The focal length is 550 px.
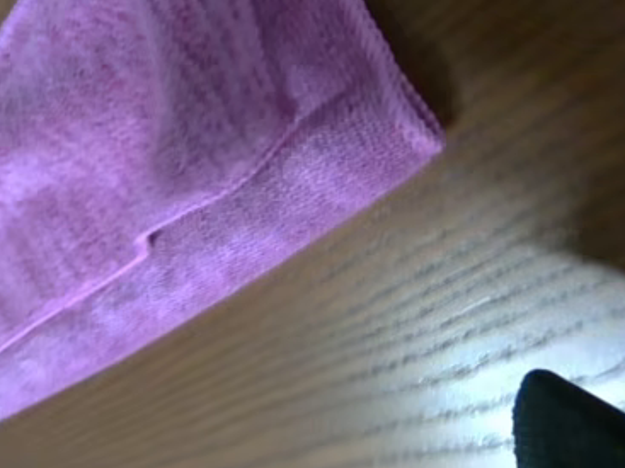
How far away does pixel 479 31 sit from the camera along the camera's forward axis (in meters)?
0.118

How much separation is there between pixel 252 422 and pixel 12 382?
0.102 m

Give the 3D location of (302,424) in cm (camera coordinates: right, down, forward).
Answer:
(-0.4, 5.7, 16.8)

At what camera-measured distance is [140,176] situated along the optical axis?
15.0 centimetres

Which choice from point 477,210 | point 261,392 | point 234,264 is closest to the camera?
point 477,210

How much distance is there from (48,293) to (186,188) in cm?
7.6

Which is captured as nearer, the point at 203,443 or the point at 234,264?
the point at 234,264

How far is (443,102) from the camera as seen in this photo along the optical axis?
0.412ft

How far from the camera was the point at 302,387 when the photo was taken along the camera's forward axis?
0.164 m

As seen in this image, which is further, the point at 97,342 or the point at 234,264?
the point at 97,342

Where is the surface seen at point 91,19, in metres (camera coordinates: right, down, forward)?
(-0.060, -0.058, 0.141)

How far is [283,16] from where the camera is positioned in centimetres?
12.5

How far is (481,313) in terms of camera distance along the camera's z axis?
136 millimetres

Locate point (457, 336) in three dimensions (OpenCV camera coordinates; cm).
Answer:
(3.4, 2.5, 14.0)

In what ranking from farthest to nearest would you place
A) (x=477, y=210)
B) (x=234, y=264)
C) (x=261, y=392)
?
(x=261, y=392) → (x=234, y=264) → (x=477, y=210)

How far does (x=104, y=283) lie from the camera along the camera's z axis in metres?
0.170

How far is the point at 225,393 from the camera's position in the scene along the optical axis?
0.179 m

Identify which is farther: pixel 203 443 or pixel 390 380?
pixel 203 443

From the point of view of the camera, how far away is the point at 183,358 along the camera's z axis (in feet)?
0.601

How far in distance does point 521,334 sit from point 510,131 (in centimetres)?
4.6

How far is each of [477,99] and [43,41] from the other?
12.1cm

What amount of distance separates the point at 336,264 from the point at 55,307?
0.333ft

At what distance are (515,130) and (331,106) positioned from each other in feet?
0.129
